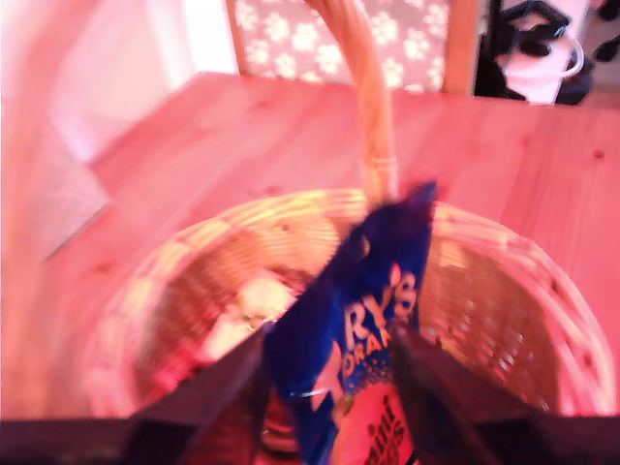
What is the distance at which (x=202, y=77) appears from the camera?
0.64 m

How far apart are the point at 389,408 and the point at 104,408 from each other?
0.12 meters

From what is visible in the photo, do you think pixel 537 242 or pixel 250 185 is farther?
pixel 250 185

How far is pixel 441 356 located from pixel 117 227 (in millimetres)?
410

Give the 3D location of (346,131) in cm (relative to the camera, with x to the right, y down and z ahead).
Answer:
(3.2, -11.6, 47.7)

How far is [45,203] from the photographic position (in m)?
0.41

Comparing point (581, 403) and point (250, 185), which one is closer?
point (581, 403)

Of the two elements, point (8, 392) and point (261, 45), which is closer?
point (8, 392)

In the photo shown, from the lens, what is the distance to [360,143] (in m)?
0.46

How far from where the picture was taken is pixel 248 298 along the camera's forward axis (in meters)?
0.27

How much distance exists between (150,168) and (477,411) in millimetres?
488

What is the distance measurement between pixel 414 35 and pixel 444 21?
3.5cm

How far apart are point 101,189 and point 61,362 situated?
0.618 feet

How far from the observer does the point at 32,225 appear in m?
0.40

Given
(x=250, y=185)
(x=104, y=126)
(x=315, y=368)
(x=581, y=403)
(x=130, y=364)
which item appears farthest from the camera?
(x=104, y=126)

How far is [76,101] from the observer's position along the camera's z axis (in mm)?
508

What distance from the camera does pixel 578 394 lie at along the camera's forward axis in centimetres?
14.6

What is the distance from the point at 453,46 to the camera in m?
0.46

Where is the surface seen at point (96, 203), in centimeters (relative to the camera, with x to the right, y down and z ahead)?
(-22.8, -3.5, 45.5)

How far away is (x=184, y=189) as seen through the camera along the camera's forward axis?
46.2 cm

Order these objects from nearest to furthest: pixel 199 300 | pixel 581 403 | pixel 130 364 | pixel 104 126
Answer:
1. pixel 581 403
2. pixel 130 364
3. pixel 199 300
4. pixel 104 126

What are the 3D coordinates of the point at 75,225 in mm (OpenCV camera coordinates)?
(-241, -13, 439)

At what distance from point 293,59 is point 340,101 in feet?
0.33
